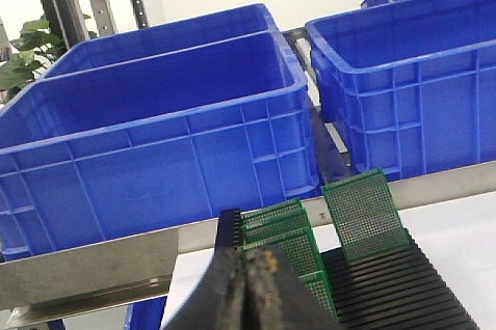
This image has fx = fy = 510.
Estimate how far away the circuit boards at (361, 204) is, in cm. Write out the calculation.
Real size: about 7.3 cm
Edge pixels: (352, 176), (378, 252)
Size in the image = sqrt((378 - 352)^2 + (252 - 176)^2) = 80 px
Distance = focal length * real size / size in the image = 510 * 7.3 / 80 = 46.5 cm
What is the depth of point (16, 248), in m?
0.638
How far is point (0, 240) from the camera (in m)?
0.636
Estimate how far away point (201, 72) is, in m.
0.854
